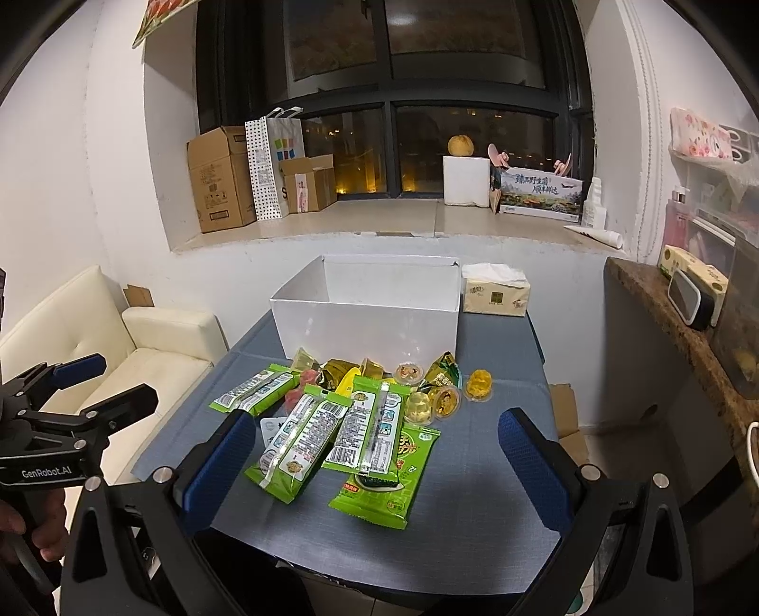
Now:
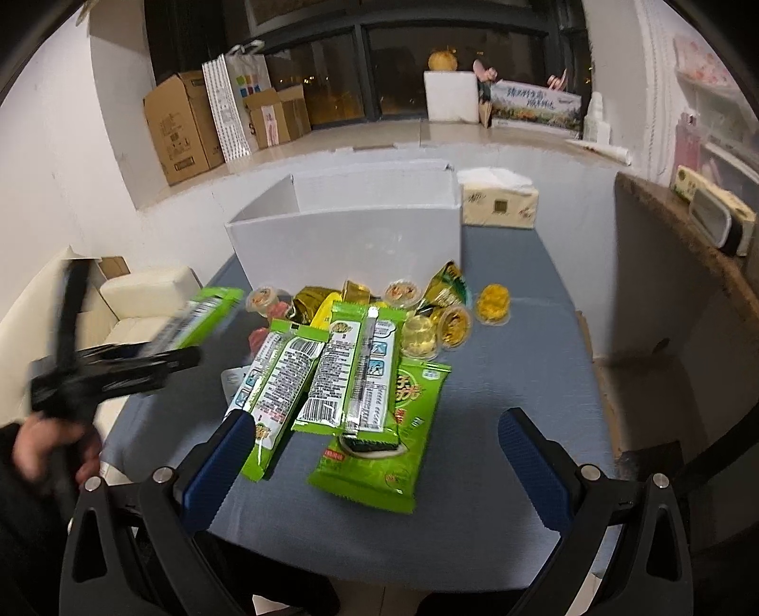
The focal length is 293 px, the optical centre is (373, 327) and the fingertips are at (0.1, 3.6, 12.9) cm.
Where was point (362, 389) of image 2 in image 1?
[374, 443]
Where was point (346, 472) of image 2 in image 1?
[358, 499]
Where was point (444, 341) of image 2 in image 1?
[437, 413]
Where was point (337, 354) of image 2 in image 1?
[357, 416]
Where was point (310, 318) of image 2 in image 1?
[335, 385]
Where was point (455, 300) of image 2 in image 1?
[448, 381]
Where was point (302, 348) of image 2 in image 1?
[331, 409]
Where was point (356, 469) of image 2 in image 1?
[366, 498]
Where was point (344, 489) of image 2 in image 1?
[355, 511]
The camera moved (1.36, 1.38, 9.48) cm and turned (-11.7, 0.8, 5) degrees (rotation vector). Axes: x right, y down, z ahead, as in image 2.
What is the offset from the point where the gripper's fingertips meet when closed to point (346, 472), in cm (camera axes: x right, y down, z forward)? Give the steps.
Same point in image 1: (358, 499)
Lens distortion: too large to triangulate
Estimated depth ~ 19.4 cm
Right of the camera ~ -2.0 cm
Down from the camera ~ 10.5 cm
Offset = (right, down, depth) - fingertips = (-2.0, 10.5, 19.4) - (0.1, 3.6, 12.9) = (-2.1, 6.9, 6.5) cm
Would the fingertips close on that exact spot? no
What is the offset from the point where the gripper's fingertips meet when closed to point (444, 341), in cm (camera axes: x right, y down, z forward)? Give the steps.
Same point in image 1: (437, 413)
Lens distortion: small
Without the rotation = (437, 413) rotated by (11.7, -0.8, -5) degrees = (435, 345)
Disparity in x = 435 - 444 = -9 px, too small to triangulate
Estimated depth ~ 28.6 cm
Right of the camera = (x - centre x) * depth / focal length = (444 - 373) * 28.6 / 293 = 6.9 cm
Down from the camera = (y - centre y) * depth / focal length = (341 - 327) * 28.6 / 293 = 1.4 cm
Offset = (right, down, depth) - fingertips = (6.9, 1.4, 28.6) - (0.1, 3.6, 12.9) = (6.8, -2.2, 15.7) cm
Would the fingertips close on that exact spot? no
